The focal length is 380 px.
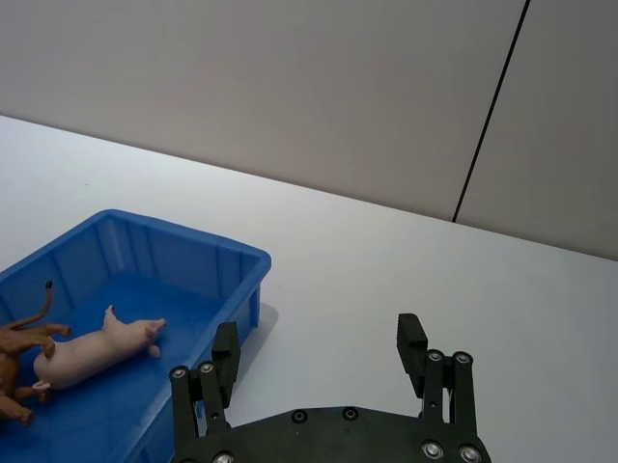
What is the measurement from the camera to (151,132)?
2.053 ft

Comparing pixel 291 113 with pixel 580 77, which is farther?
pixel 291 113

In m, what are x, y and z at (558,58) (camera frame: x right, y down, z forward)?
(0.268, -0.185, 0.401)

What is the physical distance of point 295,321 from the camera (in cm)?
36.1

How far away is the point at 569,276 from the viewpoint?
1.459ft

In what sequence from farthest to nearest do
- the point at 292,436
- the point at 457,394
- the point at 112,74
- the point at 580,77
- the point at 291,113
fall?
the point at 112,74, the point at 291,113, the point at 580,77, the point at 457,394, the point at 292,436

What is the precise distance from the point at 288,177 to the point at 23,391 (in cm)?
41.5

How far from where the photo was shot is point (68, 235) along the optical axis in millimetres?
327

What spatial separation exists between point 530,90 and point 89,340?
0.503 metres

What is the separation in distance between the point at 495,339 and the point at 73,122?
2.383ft

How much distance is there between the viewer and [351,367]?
1.069 feet

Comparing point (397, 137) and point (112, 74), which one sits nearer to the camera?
point (397, 137)

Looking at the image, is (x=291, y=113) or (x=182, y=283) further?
(x=291, y=113)

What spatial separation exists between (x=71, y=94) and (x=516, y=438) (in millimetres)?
759

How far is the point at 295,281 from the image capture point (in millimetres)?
408

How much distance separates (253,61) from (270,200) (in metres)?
0.188

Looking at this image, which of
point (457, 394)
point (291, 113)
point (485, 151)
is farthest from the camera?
point (291, 113)

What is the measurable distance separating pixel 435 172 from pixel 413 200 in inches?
2.03

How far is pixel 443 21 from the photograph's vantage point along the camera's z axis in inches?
16.48

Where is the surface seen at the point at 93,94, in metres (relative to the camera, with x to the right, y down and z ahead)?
(-0.351, -0.227, 0.618)

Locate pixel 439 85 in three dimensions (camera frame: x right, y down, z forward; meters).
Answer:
(0.159, -0.176, 0.453)

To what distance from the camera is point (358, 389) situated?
0.309m

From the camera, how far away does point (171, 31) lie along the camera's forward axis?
52.3cm
